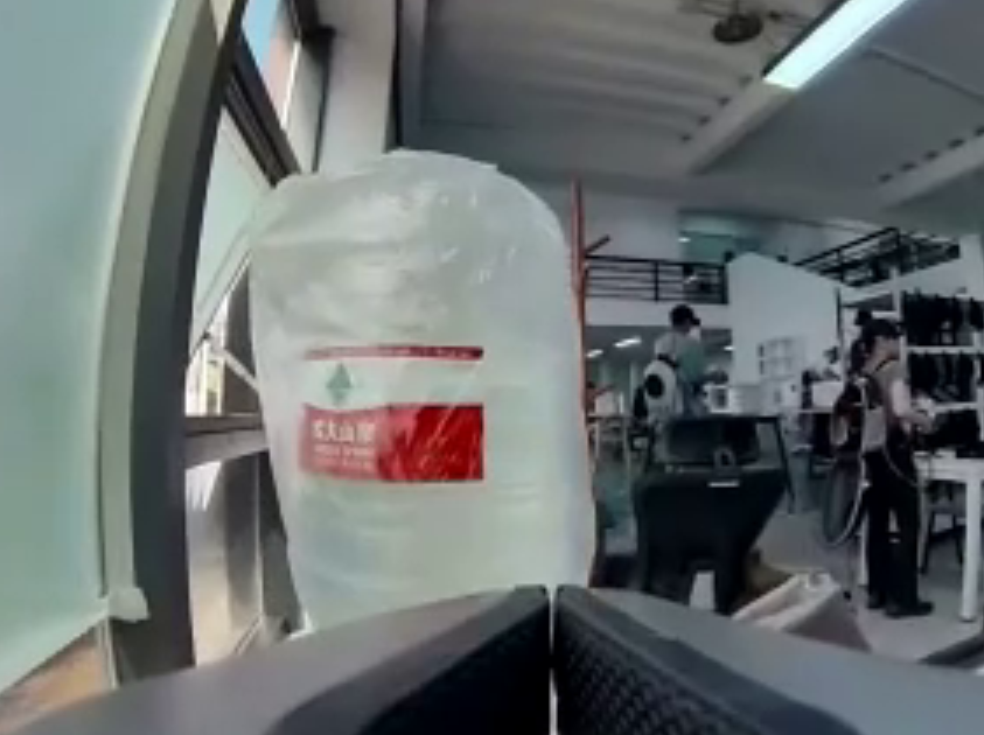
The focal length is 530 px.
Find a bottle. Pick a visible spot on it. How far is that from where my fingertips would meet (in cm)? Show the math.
Where the fingertips would meet: at (580, 567), depth ≈ 11.0 cm
Bottle: at (411, 390), depth ≈ 37.3 cm
Forward = object depth − fingertip depth = 37.3 − 11.0 = 26.3 cm
Right of the fingertips ≈ -10.4 cm
Down from the fingertips ≈ -0.6 cm
Total distance = √(forward² + right² + down²) = √(26.3² + (-10.4)² + (-0.6)²) = 28.3 cm
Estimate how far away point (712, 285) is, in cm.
390.3
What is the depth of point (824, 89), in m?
2.647
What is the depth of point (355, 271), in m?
0.386
